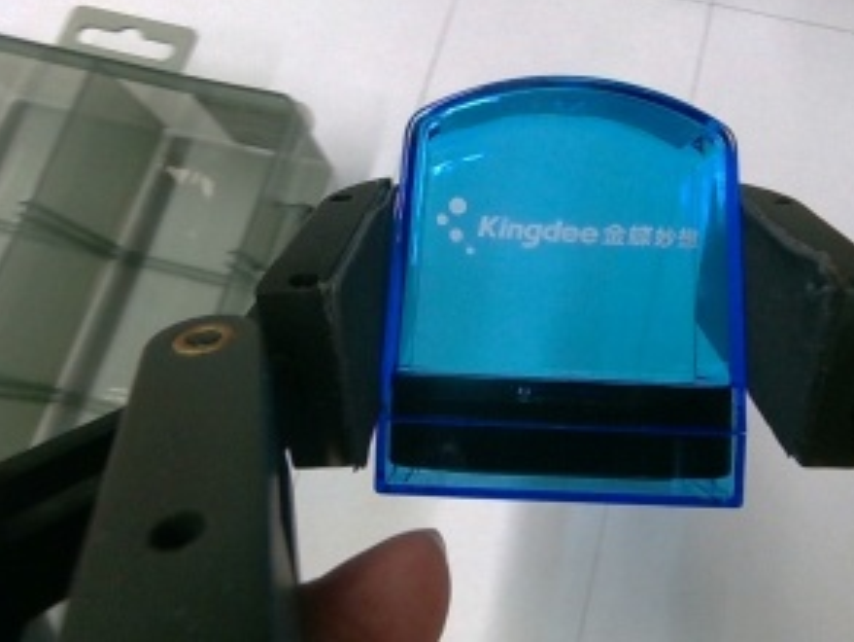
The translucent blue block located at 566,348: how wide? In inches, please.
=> 1.9 inches
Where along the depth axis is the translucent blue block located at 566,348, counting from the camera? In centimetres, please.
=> 8.4 centimetres
